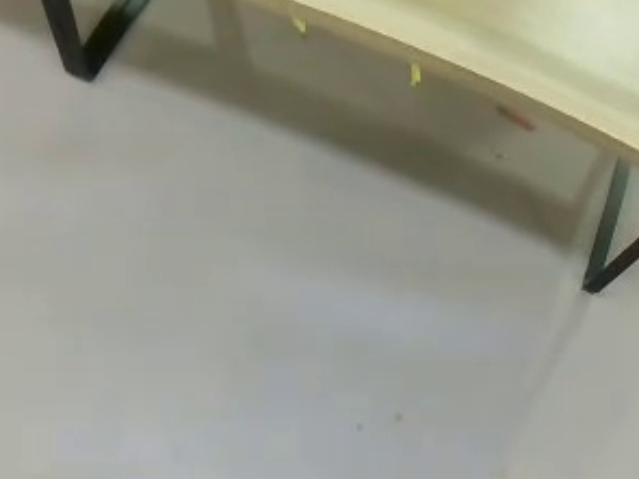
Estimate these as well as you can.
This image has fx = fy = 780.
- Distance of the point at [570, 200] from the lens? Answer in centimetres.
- Close to 55.8 cm.
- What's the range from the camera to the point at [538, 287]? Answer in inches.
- Depth: 20.9 in.
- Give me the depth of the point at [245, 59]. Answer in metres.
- 0.580 m or so.
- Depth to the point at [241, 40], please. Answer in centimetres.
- Roughly 58.7 cm.
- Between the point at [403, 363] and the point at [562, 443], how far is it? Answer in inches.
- approx 4.7 in
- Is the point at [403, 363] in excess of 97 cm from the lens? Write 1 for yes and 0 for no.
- 0
